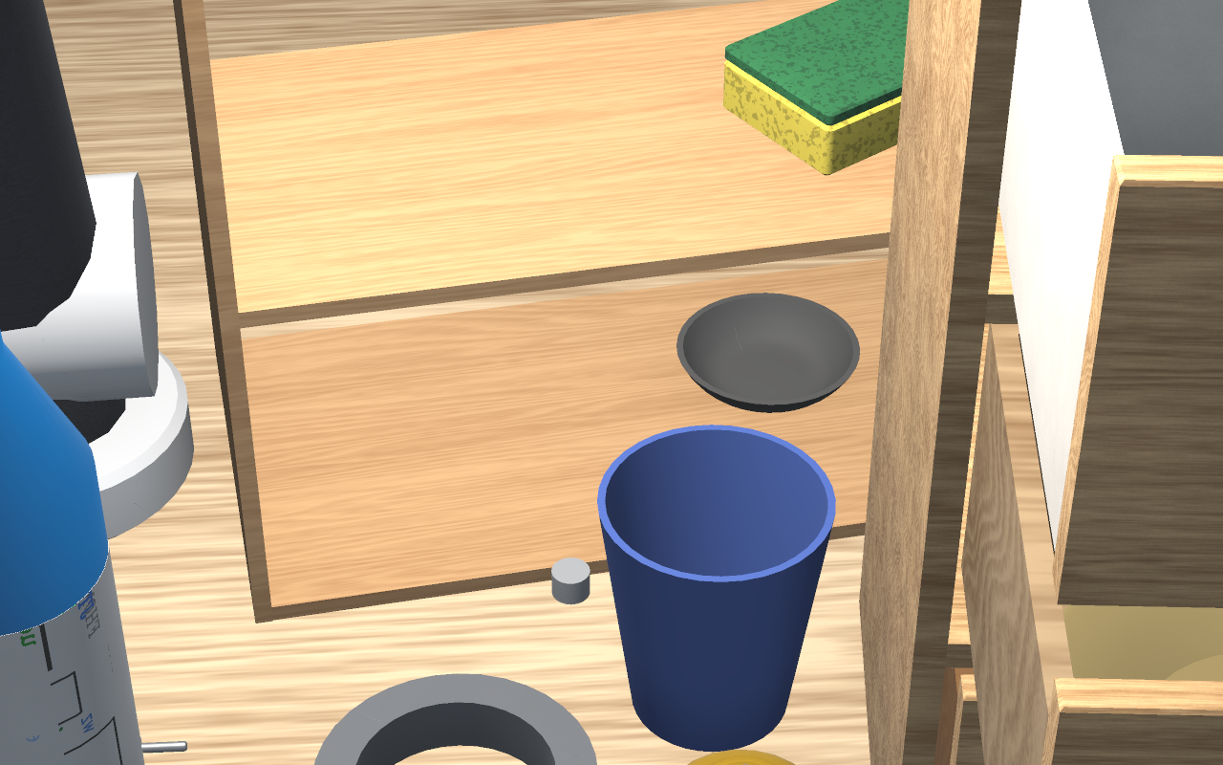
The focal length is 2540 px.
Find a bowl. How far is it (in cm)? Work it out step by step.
Location: (767, 351)
Edge pixels: (677, 352), (859, 352)
Size in pixels = 859 - 677 = 182 px
Real size ~ 8.2 cm
Distance from the camera = focal length * real size / size in pixels = 2540 * 8.2 / 182 = 114.4 cm
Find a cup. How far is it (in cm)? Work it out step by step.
Location: (714, 628)
Edge pixels: (702, 425), (758, 739)
Size in pixels = sqrt((758 - 702)**2 + (739 - 425)**2) = 319 px
Real size ~ 12.5 cm
Distance from the camera = focal length * real size / size in pixels = 2540 * 12.5 / 319 = 99.5 cm
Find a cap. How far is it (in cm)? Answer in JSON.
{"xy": [570, 580], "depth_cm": 105.4}
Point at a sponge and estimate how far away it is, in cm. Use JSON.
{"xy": [824, 81], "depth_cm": 102.5}
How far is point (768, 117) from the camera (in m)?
1.04
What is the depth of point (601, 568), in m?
1.07
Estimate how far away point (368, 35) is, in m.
1.42
